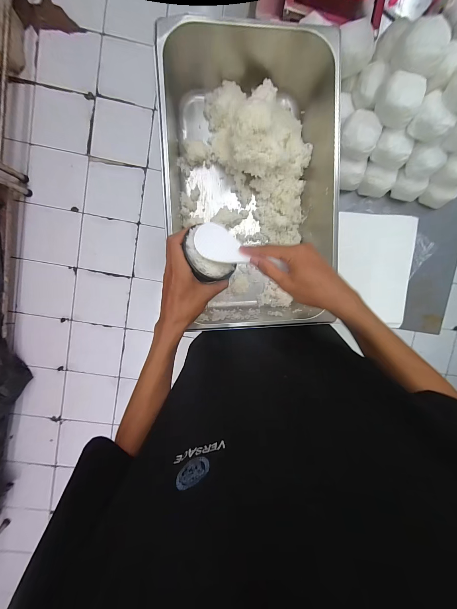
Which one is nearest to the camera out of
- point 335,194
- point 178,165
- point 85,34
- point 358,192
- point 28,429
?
point 335,194

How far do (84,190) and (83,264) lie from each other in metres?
0.401

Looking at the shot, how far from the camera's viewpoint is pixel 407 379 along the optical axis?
316 millimetres

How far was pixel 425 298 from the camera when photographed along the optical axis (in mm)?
660

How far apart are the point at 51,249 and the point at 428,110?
157.8 cm

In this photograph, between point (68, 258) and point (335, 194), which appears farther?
point (68, 258)

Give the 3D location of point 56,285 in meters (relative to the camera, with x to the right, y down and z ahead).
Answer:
(-0.941, -0.104, 1.340)

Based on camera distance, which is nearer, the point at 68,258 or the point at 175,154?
the point at 175,154

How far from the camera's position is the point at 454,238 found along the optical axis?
632mm

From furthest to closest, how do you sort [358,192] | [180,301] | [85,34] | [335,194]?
[85,34] → [358,192] → [335,194] → [180,301]

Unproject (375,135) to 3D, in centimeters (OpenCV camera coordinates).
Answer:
(30.5, -34.8, 50.5)

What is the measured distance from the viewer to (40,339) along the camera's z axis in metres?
1.363

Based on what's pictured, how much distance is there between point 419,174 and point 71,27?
5.857 feet

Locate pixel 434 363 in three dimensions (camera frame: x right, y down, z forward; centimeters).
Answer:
(136.3, 39.2, 162.2)

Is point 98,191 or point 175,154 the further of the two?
point 98,191

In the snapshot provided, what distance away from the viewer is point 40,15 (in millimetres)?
1224

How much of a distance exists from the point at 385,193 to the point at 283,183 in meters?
0.253

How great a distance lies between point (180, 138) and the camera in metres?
0.538

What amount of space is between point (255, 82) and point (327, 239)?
14.83 inches

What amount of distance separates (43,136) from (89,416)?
1.565 m

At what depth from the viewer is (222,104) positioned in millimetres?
508

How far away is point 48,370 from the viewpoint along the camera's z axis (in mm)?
1407

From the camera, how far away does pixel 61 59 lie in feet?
4.078
